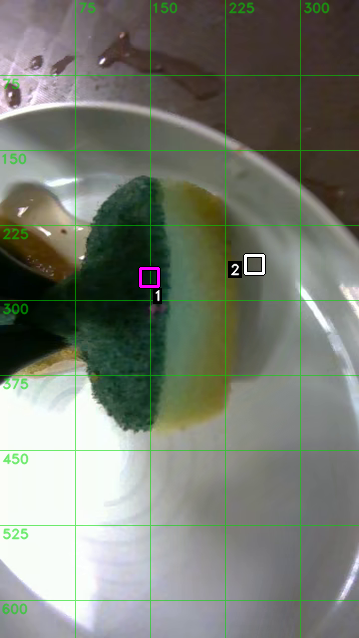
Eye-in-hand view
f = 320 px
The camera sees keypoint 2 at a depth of 8.4cm.
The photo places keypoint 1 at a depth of 7.4cm.
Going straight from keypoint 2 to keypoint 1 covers 2.9cm.
